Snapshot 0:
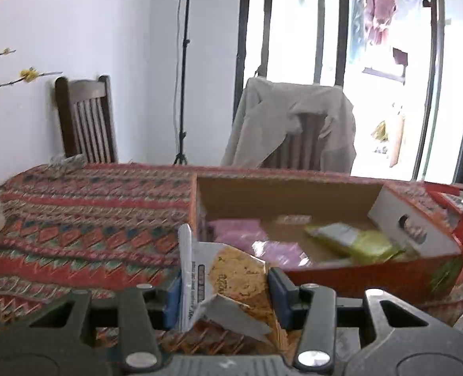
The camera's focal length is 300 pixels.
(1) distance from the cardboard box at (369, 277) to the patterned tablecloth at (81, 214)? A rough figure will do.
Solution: ~16 inches.
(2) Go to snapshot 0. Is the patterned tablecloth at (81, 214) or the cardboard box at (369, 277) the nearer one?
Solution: The cardboard box.
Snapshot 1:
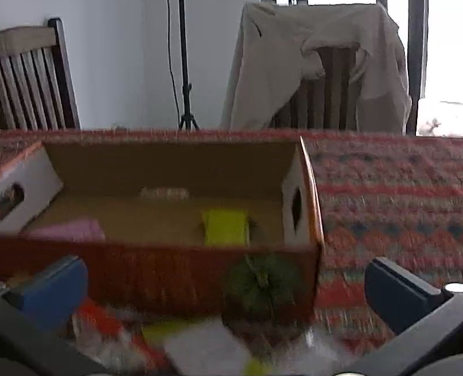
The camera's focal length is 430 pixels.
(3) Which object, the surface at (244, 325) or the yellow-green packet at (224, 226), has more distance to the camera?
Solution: The yellow-green packet at (224, 226).
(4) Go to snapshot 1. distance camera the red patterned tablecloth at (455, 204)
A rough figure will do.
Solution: ~18 inches.
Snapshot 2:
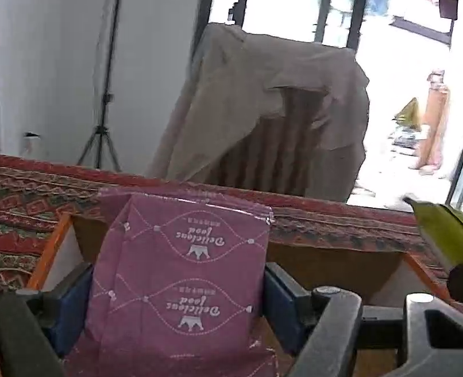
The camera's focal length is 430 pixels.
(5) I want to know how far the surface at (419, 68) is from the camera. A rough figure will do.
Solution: ~144 inches.
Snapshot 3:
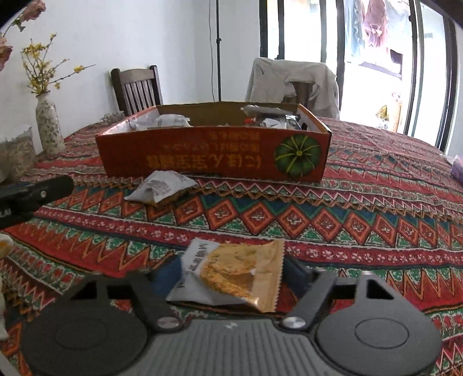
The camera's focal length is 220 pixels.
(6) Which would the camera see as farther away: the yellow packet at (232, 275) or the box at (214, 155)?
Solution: The box.
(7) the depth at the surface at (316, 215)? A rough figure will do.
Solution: ~8 inches.
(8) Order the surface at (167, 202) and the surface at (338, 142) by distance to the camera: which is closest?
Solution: The surface at (167, 202).
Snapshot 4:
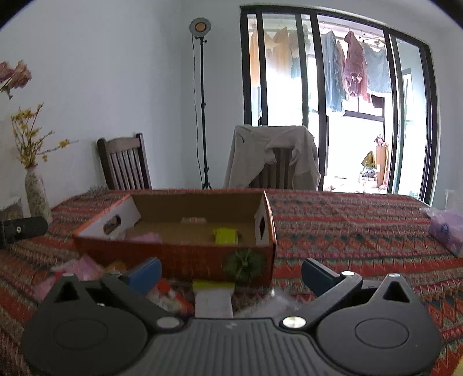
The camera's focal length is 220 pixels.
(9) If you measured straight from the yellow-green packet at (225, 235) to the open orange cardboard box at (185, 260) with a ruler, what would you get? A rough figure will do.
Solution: ~5 inches.
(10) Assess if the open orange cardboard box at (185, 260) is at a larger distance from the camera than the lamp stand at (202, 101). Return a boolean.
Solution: False
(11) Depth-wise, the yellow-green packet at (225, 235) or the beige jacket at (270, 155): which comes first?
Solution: The yellow-green packet.
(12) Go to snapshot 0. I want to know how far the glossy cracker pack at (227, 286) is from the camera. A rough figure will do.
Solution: ~5 inches.
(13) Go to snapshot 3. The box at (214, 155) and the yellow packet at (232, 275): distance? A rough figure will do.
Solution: ~7 inches.
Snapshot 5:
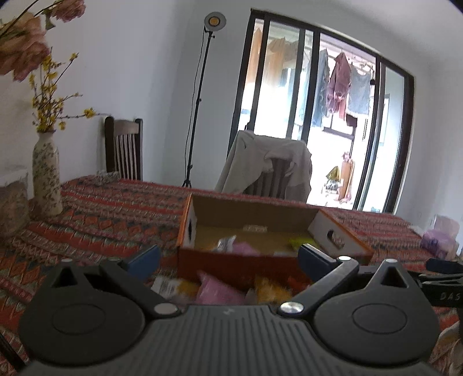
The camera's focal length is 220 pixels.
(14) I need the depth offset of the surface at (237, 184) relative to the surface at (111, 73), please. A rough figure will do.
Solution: ~24 inches.
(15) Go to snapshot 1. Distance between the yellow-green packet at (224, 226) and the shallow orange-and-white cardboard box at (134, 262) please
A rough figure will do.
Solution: ~5 inches.
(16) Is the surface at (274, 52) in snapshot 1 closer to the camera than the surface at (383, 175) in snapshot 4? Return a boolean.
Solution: True
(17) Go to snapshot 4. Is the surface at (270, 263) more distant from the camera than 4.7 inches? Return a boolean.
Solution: True
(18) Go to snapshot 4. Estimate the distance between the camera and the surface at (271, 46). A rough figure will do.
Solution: ~77 inches.
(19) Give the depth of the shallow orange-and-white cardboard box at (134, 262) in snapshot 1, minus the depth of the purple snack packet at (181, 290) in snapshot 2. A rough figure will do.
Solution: 6 inches.
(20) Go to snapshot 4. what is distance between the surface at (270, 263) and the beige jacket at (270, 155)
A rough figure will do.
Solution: ~40 inches.
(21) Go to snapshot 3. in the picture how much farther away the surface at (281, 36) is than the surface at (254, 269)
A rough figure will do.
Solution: ~52 inches.
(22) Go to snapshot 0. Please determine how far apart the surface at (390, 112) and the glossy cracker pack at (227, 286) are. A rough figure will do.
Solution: ~168 inches.
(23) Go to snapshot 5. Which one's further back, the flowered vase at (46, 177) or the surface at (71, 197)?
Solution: The surface at (71, 197).
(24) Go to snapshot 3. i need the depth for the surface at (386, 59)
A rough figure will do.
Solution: ~85 inches.
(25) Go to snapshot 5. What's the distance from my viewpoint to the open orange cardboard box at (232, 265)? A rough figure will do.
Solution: ~11 inches.
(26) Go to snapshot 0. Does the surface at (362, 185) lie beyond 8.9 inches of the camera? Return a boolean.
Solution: True
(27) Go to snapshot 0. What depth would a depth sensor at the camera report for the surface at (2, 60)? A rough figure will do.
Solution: ~18 inches.
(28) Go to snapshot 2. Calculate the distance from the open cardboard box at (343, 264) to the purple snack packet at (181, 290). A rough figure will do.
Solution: ~12 inches.
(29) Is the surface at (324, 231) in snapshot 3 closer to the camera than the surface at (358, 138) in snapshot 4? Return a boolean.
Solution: True
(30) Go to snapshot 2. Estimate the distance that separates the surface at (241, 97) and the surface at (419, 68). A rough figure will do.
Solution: ~125 inches.
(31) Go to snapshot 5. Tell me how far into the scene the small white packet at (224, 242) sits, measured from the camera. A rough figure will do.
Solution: ~13 inches.
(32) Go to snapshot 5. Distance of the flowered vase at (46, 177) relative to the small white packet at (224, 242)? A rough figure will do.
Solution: ~16 inches.
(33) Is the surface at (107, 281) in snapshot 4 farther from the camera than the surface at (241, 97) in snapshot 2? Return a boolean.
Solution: False
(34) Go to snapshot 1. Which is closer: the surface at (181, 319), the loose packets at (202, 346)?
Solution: The loose packets at (202, 346).
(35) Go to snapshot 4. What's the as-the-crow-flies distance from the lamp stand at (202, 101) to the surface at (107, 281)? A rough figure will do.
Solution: ~71 inches.
